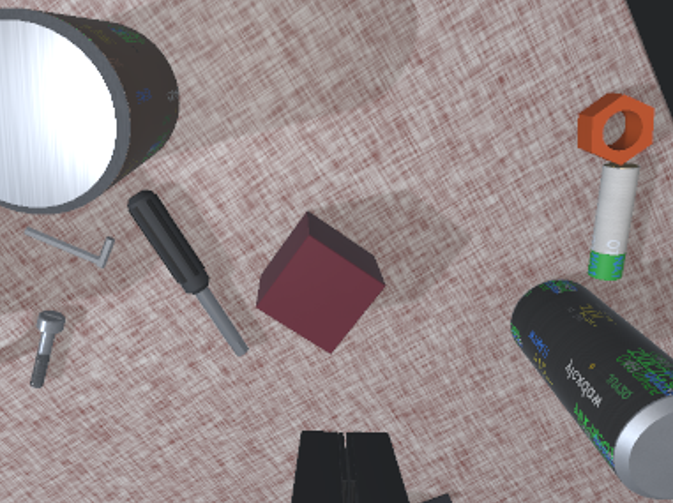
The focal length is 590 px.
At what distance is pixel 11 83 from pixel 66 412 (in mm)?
242

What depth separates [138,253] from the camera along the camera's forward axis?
343 mm

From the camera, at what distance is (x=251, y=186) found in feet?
1.098

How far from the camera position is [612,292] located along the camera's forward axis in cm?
37.1

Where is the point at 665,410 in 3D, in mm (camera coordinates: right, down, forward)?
(130, 63, 241)

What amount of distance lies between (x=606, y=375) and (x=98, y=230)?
27.6 cm

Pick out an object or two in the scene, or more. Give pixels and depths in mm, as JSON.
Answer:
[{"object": "hex key", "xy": [73, 249], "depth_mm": 334}, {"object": "battery", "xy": [613, 221], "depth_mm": 338}, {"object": "bolt", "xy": [50, 329], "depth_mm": 338}, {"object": "can", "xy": [48, 106], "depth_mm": 209}, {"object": "cube", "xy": [318, 283], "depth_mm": 304}, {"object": "screwdriver", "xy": [181, 260], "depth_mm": 329}]

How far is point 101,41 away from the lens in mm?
219

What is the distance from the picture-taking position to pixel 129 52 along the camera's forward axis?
0.806 ft

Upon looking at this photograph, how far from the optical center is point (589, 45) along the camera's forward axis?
12.75 inches

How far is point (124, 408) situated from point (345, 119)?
0.230 meters

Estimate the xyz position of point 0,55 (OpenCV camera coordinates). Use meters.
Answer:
(-0.117, -0.068, 0.203)

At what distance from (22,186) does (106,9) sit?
0.424 ft

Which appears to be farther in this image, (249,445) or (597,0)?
(249,445)

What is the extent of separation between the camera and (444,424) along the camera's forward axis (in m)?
0.395

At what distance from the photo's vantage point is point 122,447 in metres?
0.384
